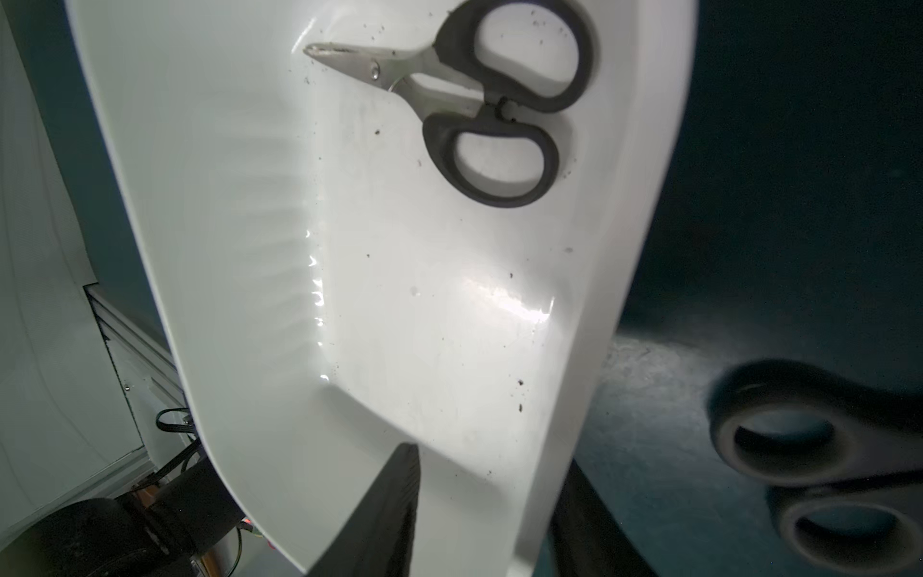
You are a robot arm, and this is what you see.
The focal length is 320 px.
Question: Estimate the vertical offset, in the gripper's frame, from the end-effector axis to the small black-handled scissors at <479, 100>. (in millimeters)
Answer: Up: 91 mm.

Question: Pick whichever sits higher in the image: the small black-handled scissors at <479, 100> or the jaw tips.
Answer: The small black-handled scissors at <479, 100>.

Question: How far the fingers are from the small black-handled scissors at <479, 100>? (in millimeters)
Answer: 111 mm.

